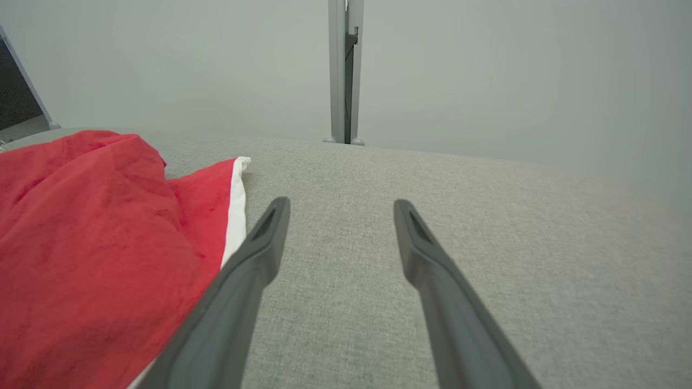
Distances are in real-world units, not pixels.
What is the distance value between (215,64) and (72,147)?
1.894 ft

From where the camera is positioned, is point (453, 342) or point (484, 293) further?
point (484, 293)

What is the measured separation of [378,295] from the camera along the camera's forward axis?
0.18m

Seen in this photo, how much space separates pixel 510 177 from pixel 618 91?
0.47 m

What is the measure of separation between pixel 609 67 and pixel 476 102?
0.860 ft

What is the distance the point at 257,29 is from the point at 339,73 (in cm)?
21.2

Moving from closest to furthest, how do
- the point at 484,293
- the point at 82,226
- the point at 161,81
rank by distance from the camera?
the point at 82,226
the point at 484,293
the point at 161,81

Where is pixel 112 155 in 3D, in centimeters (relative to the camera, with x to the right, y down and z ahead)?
(-15.2, -2.3, 16.7)

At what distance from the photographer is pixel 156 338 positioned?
13.0 cm

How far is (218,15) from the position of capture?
1.951ft

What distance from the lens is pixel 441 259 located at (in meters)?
0.08

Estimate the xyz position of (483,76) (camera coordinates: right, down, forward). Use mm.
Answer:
(304, -251, 571)

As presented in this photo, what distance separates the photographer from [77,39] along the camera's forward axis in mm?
685

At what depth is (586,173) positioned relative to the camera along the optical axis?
343 millimetres

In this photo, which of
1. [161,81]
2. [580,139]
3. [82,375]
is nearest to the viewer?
[82,375]

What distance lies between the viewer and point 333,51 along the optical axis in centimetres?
59.8

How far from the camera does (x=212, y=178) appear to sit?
268 millimetres

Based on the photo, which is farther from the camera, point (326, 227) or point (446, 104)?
point (446, 104)

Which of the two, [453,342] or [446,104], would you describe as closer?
[453,342]

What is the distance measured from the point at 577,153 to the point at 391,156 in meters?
0.55

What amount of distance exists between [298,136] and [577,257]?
64.0 cm

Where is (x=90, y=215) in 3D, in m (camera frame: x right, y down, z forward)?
(-0.137, 0.014, 0.136)

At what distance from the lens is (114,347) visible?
0.387ft
